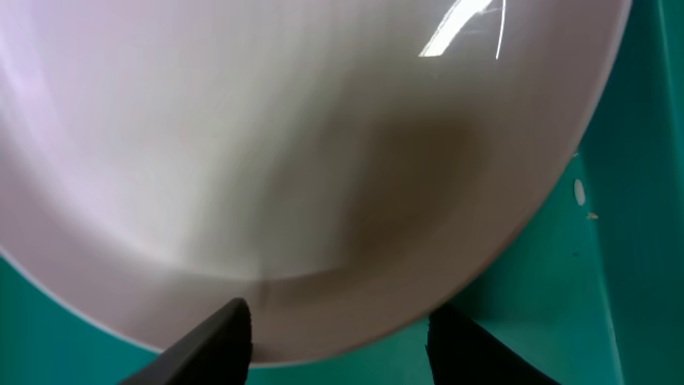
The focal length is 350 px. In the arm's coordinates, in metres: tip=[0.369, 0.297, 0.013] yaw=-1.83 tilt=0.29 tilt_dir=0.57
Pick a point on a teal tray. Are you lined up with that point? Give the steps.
Teal tray: pixel (575, 297)
Spot straight below the gripper: (338, 318)
Error right in the image ≈ 0.064 m
Error up in the image ≈ 0.006 m
Image right, in the arm's axes = (cos(yaw), sin(yaw)) = (cos(-1.83), sin(-1.83)) = (-0.256, -0.967)
Image up, in the arm's axes = (-sin(yaw), cos(yaw)) = (0.967, -0.256)
Move = error right * image right + error up * image up = 0.064 * (-0.256, -0.967) + 0.006 * (0.967, -0.256) = (-0.011, -0.063) m
Target = tip + move = (0.369, 0.297) + (-0.011, -0.063) = (0.358, 0.234) m
Length of the move = sqrt((-0.011)^2 + (-0.063)^2) = 0.064 m
Lined up (within 0.02 m)? 0.064 >= 0.02, so no
